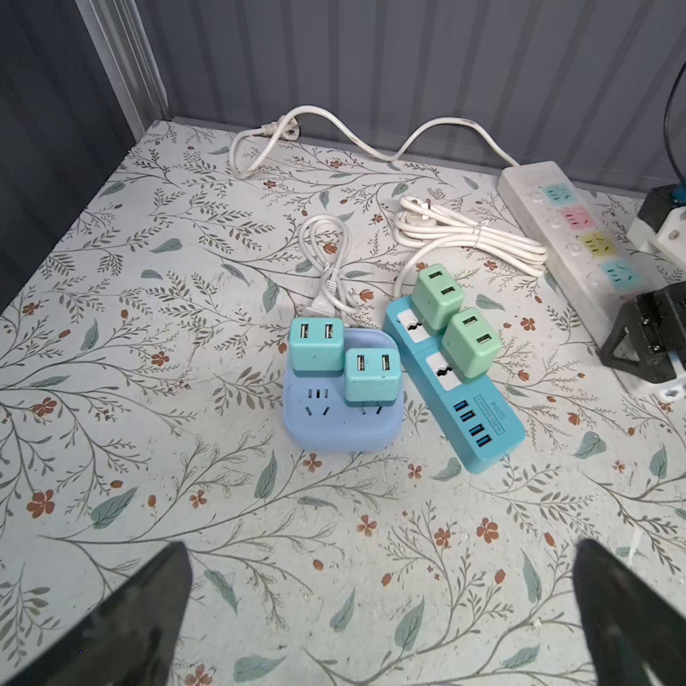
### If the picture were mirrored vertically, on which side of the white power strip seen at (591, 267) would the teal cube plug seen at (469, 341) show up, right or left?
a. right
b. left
b

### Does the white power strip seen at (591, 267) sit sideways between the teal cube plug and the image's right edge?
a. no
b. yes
b

